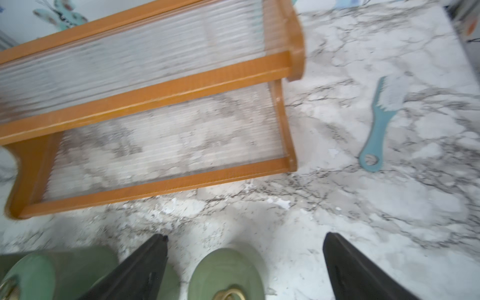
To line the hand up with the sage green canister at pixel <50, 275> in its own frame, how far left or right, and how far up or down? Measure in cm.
Left: 19.9 cm, down: 10.0 cm.
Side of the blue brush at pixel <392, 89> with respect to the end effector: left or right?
Right.
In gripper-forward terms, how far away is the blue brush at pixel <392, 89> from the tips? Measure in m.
0.213 m.
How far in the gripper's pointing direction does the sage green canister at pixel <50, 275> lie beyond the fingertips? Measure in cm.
3.7 cm.
